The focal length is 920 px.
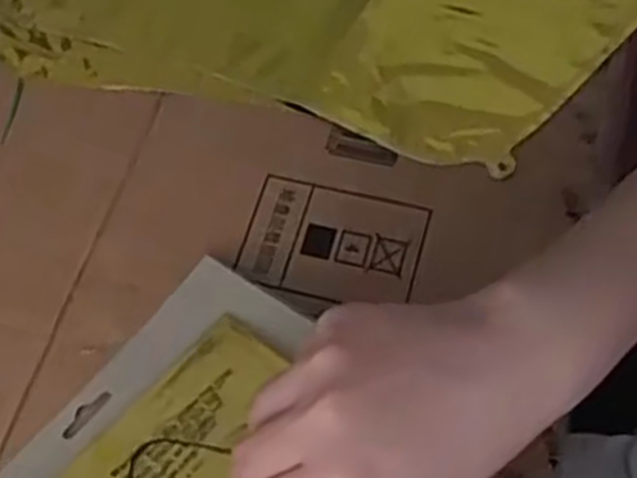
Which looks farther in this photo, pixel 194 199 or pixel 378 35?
pixel 378 35

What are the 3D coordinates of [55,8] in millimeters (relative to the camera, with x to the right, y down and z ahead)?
(-164, -144, 572)

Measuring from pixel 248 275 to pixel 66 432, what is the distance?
0.384 feet

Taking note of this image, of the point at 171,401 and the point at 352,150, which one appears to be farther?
the point at 352,150

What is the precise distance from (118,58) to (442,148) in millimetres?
204

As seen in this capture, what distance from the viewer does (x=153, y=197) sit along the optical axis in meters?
0.492

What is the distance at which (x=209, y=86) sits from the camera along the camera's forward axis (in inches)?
20.79

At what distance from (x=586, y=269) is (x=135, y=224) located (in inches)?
9.48

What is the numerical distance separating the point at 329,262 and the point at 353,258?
0.042 ft

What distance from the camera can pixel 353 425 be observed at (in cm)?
29.1

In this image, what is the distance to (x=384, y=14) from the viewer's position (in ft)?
1.834

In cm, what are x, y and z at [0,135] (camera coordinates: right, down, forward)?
(-18.3, -5.9, 52.6)

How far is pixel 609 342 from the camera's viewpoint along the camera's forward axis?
330 millimetres

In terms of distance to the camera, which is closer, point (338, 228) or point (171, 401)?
point (171, 401)

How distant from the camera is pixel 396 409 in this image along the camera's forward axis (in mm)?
295

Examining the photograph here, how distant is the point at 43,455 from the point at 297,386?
0.169 metres

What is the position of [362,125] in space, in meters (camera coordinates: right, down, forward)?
(0.025, -0.064, 0.518)

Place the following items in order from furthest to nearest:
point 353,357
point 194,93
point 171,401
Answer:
point 194,93, point 171,401, point 353,357

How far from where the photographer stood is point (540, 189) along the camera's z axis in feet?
1.628

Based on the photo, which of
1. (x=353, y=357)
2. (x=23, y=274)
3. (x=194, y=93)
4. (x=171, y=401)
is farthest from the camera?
(x=194, y=93)

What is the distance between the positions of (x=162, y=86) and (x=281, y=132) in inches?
3.11

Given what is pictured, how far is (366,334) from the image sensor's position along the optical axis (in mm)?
310

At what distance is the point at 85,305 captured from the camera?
465mm
